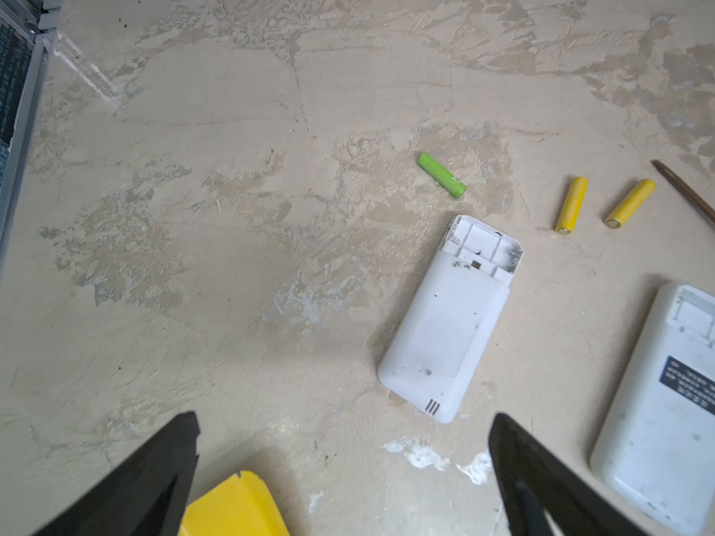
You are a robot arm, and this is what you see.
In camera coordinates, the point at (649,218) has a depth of 237 millimeters.
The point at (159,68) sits 282 millimeters from the camera.
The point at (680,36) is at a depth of 275 millimeters.
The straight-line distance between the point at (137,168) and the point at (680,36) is 491 millimeters.
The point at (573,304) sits 223 millimeters from the camera.
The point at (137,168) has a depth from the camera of 255 millimeters.
